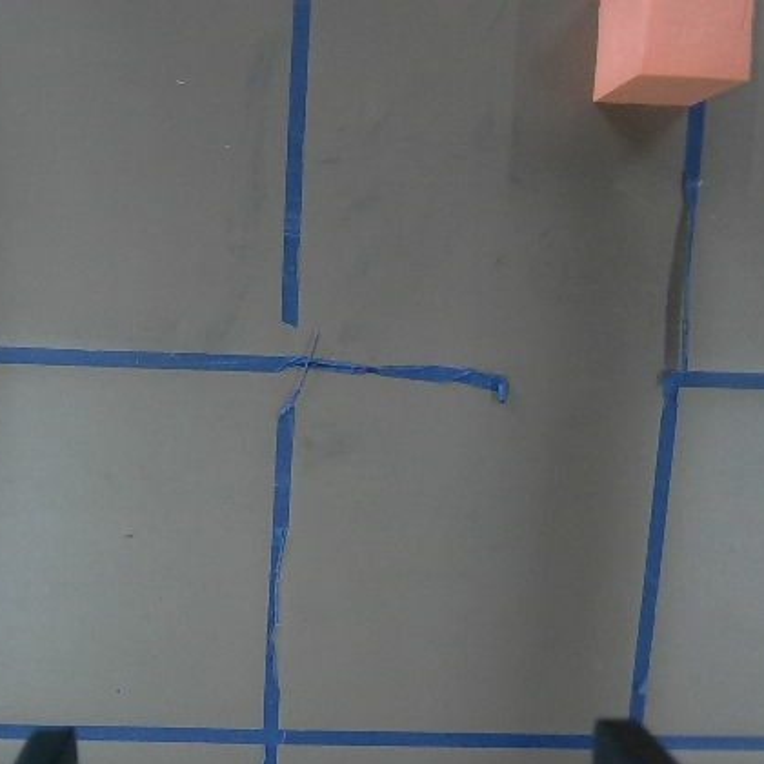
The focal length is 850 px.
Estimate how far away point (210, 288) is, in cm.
50.3
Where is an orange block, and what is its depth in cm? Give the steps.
Position in the image: (670, 53)
Edge pixels: (597, 52), (750, 52)
Size in the image = 750 - 597 = 153 px
Real size: about 7.9 cm
Depth = focal length * real size / size in the image = 850 * 7.9 / 153 = 43.9 cm
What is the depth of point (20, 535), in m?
0.521
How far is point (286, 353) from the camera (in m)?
0.510
